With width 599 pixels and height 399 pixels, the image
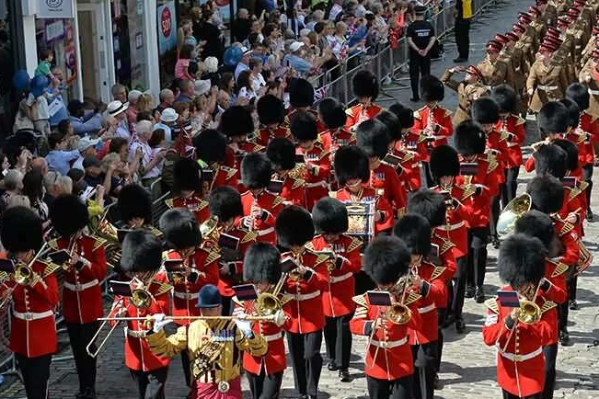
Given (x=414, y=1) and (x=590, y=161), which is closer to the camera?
(x=590, y=161)

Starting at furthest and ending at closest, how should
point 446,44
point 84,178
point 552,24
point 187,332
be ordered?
1. point 446,44
2. point 552,24
3. point 84,178
4. point 187,332

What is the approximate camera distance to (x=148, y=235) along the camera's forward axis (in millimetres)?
10319

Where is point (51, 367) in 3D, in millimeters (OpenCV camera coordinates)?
(-1973, 1339, 12235)

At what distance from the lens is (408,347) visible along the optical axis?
978cm

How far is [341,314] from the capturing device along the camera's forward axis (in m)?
11.3

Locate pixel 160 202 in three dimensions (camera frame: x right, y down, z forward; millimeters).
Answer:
(-1357, 32, 15005)

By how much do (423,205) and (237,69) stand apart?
8973mm

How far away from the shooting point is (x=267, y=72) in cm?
2009

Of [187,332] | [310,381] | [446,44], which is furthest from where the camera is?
[446,44]

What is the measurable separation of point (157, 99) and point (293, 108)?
3.75m

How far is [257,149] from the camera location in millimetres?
14879

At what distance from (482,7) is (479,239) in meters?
20.4

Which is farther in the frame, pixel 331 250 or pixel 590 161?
pixel 590 161

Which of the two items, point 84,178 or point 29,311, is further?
point 84,178

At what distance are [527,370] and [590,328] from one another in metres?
3.68

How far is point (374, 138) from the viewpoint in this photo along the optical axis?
13503mm

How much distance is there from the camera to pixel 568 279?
39.1ft

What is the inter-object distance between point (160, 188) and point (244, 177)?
2.51 m

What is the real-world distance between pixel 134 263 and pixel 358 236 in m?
2.16

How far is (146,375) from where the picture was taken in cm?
1017

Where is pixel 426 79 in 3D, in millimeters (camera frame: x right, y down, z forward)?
(1332, -1259, 16101)

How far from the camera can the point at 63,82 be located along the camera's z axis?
58.9ft
